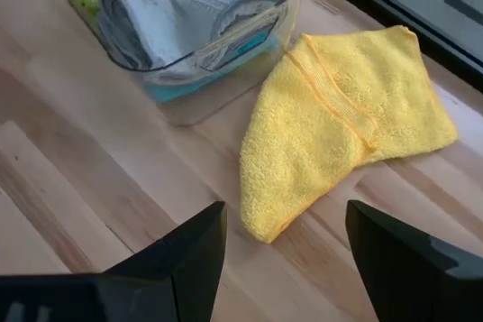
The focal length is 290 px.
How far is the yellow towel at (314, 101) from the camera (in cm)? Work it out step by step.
Actual span: about 13.4 cm
Edge pixels: (287, 52), (351, 169)
Span in pixels = sqrt((351 - 287)^2 + (169 - 52)^2) = 133 px
Distance from the camera = focal length * actual span / span in pixels = 290 * 13.4 / 133 = 29.2 cm
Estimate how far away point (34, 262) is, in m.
0.244
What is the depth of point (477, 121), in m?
0.309
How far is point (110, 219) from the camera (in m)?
0.259
